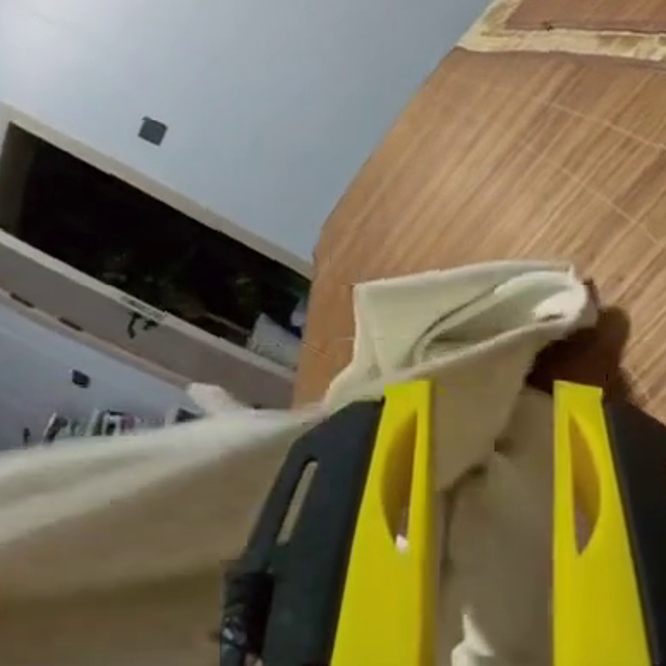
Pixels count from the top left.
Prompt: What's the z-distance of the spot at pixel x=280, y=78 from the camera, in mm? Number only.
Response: 2071

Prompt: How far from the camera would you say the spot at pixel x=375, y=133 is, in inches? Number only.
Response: 83.7

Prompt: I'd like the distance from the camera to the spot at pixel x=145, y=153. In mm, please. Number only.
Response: 2365

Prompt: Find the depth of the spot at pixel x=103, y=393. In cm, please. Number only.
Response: 324.0

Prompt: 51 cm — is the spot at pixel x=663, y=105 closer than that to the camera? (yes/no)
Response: yes

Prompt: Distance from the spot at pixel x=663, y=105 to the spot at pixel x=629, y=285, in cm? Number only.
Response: 19.2

